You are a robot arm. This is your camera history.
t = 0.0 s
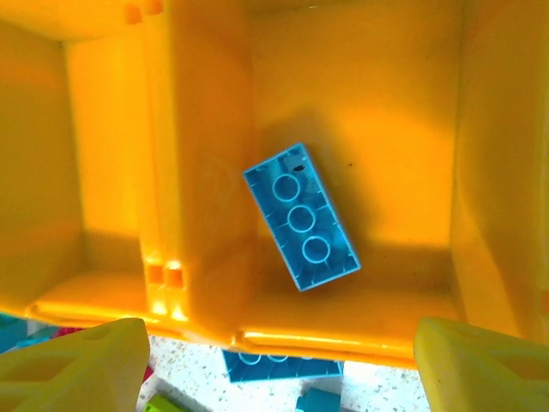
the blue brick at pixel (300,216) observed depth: 0.159 m
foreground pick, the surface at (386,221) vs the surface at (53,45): the surface at (386,221)
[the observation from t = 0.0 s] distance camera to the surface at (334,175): 0.173 m
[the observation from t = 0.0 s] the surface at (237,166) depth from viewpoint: 0.155 m
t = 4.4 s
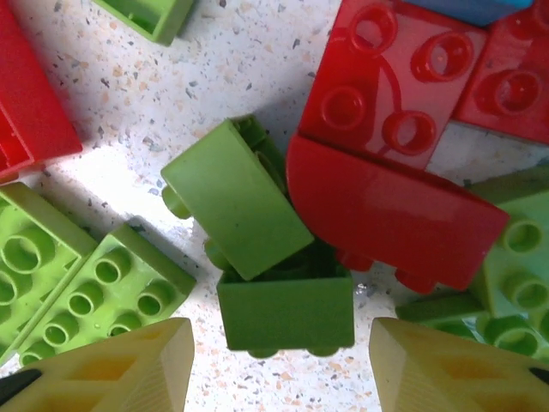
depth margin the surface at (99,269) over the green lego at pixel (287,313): 0.022 m
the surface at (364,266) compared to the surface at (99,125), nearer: the surface at (364,266)
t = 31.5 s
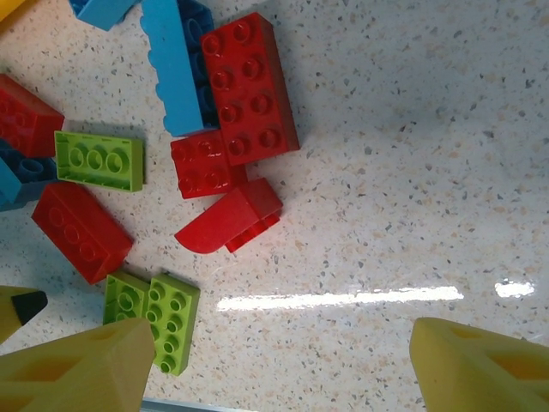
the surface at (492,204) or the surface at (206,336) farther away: the surface at (206,336)
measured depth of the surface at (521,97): 0.135 m
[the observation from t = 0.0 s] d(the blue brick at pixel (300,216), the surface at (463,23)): 0.111 m
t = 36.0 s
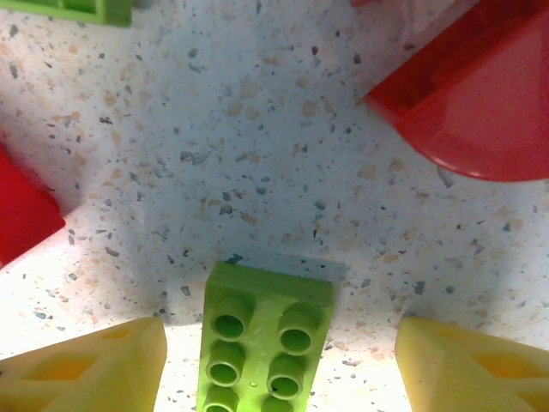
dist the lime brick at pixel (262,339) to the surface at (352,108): 0.060 m
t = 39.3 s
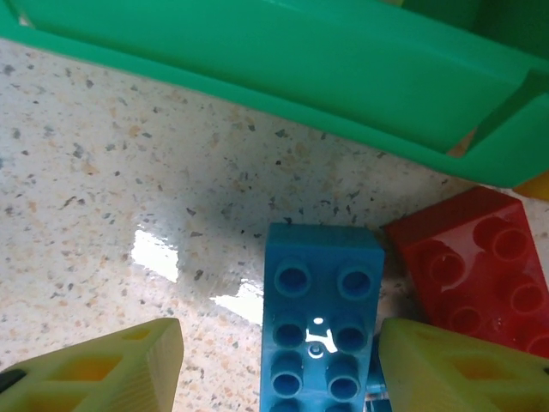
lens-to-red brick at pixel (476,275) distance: 0.087 m
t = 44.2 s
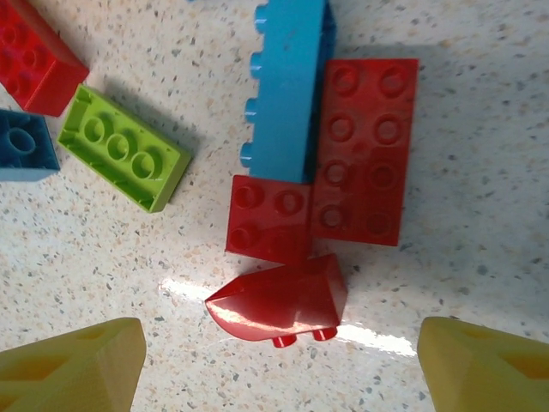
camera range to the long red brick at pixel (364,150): 0.116 m
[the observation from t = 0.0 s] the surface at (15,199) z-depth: 0.176 m
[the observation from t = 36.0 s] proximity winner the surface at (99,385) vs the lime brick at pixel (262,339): the surface at (99,385)
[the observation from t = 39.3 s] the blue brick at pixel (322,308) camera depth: 0.092 m
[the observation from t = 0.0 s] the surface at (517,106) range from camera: 0.096 m
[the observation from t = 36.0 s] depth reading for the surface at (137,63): 0.071 m
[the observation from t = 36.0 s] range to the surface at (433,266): 0.082 m
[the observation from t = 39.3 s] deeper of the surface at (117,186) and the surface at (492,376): the surface at (117,186)
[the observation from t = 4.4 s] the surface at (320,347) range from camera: 0.082 m
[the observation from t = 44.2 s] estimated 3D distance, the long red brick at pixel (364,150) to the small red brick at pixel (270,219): 0.042 m
